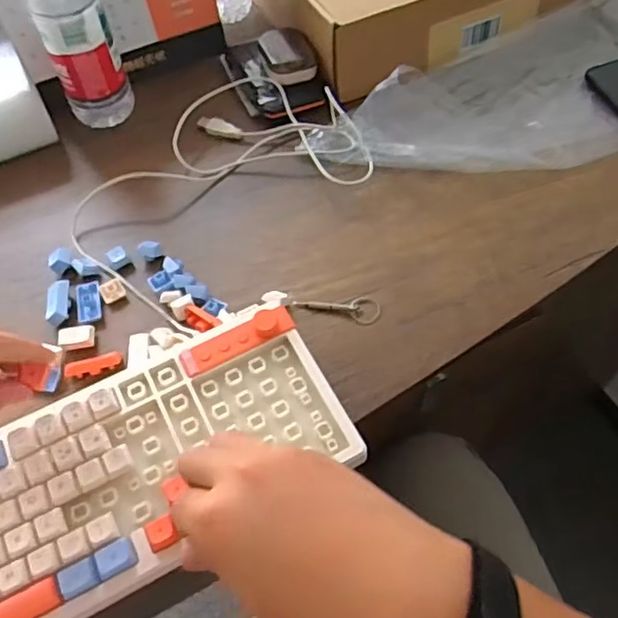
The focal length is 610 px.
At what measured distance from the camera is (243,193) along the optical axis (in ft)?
1.949

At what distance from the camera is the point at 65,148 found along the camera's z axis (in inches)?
25.16

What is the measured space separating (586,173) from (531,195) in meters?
0.058

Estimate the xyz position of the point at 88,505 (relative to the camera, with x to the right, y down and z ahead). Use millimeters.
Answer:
(-146, 130, 402)

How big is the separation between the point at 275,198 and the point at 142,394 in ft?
0.788

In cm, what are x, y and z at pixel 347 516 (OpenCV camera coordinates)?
(1.9, 10.1, 29.6)

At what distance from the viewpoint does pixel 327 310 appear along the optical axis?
50.2 centimetres

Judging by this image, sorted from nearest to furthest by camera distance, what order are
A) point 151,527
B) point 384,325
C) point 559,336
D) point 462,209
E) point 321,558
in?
1. point 321,558
2. point 151,527
3. point 384,325
4. point 462,209
5. point 559,336

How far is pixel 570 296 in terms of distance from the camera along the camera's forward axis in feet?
3.968

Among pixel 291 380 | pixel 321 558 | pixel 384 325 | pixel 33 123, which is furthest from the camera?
pixel 33 123

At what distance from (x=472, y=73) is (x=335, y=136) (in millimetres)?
176

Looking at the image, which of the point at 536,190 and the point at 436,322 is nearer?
the point at 436,322

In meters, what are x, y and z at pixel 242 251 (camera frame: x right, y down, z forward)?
(-0.060, -0.052, 0.549)

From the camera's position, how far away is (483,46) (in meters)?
0.670

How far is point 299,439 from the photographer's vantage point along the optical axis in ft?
1.391

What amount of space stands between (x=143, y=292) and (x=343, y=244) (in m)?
0.180

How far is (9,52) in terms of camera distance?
2.061 ft

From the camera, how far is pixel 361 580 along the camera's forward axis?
28.7 centimetres

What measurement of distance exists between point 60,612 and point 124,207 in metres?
0.355

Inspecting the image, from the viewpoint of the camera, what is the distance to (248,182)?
60.0cm

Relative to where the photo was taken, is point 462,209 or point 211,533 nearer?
point 211,533

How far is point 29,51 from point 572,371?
113.5 centimetres

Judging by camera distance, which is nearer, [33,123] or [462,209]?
[462,209]
